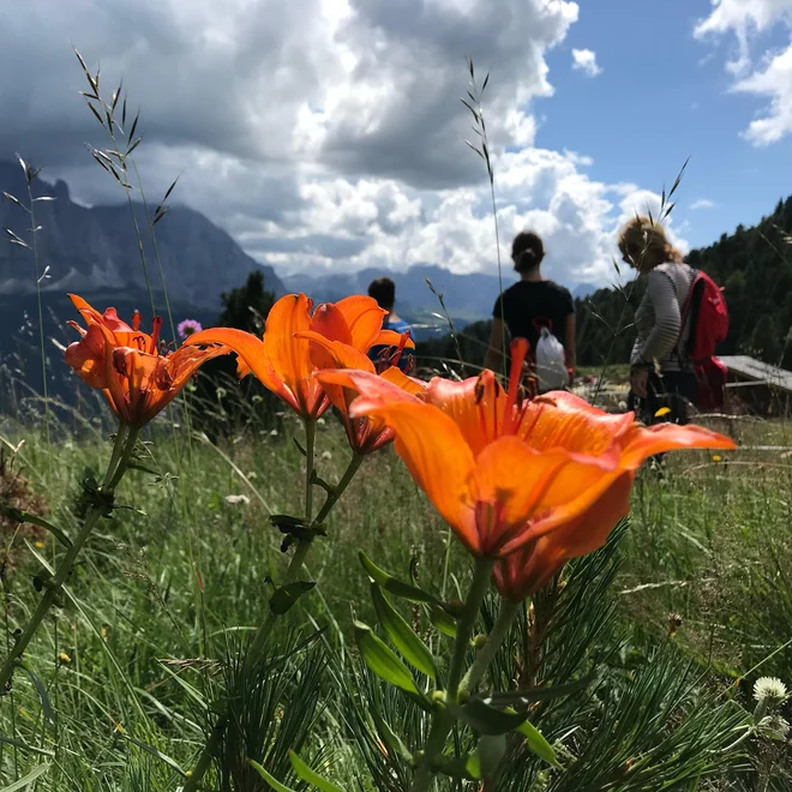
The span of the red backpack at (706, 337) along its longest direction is 0.50 m.
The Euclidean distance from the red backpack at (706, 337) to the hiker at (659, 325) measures 0.22 m.
